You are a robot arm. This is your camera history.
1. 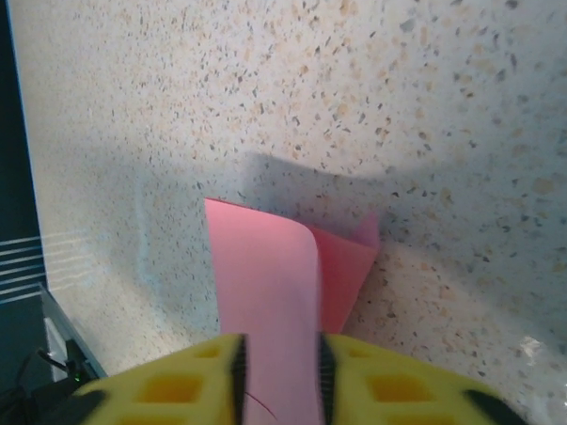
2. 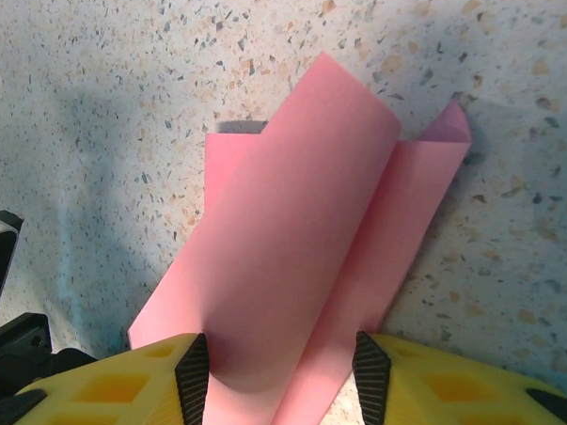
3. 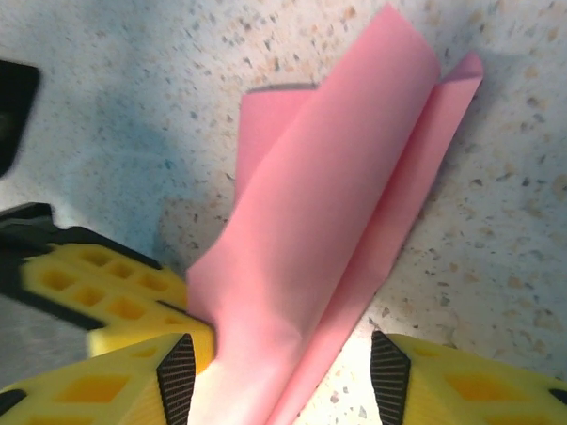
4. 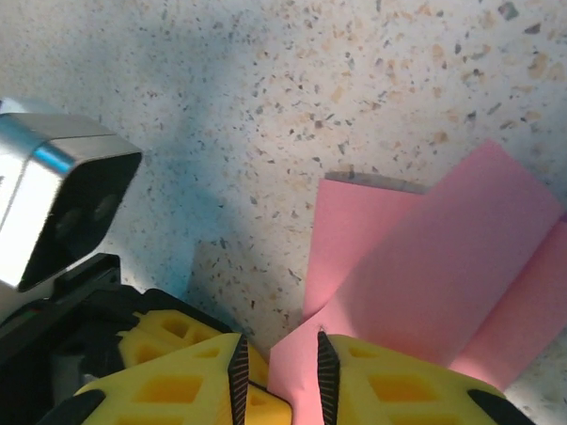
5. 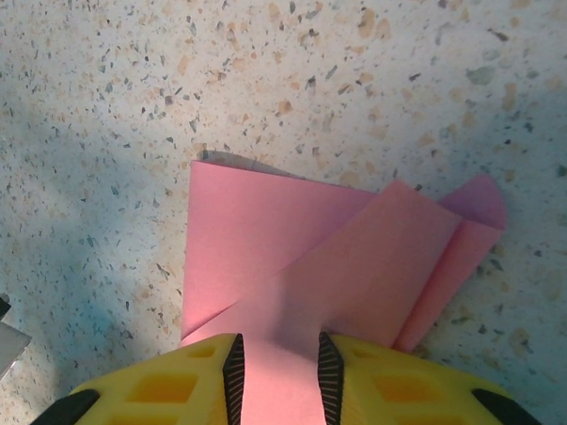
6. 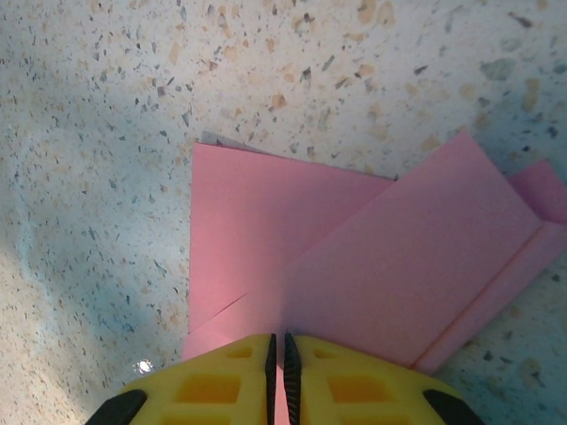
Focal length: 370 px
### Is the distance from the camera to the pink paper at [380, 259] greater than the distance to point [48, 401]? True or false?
False

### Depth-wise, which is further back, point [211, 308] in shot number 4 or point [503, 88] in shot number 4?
Point [211, 308] in shot number 4

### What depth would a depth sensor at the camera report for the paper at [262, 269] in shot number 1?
Approx. 163mm

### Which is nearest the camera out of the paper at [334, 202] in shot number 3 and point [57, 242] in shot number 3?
The paper at [334, 202] in shot number 3

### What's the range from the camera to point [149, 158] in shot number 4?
Approx. 196mm

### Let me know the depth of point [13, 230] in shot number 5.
Approx. 171mm

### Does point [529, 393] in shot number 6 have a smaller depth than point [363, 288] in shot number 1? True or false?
True

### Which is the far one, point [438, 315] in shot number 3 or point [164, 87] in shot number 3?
Point [164, 87] in shot number 3

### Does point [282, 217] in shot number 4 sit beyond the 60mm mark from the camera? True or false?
True

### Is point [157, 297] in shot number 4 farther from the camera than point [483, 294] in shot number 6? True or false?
True

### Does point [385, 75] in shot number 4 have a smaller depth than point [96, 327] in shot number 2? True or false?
True

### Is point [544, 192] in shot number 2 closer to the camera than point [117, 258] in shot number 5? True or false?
True

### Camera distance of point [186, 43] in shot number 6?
Approx. 96mm

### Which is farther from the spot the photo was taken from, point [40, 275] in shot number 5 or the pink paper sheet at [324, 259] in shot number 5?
Point [40, 275] in shot number 5

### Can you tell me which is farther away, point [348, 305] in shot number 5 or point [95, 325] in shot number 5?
Point [95, 325] in shot number 5

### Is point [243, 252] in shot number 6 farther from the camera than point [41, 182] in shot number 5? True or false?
False

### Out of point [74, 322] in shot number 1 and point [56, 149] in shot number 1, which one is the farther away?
Point [74, 322] in shot number 1

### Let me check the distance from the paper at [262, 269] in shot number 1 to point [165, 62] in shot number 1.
Approx. 142mm

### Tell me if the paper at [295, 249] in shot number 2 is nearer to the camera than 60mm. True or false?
False

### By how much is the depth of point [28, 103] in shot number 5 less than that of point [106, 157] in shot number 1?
167mm

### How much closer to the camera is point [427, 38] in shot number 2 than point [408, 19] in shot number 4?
24mm

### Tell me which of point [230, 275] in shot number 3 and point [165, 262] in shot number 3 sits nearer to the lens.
Point [230, 275] in shot number 3

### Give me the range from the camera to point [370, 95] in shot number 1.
Approx. 122mm

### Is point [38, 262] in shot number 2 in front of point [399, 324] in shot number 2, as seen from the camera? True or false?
False

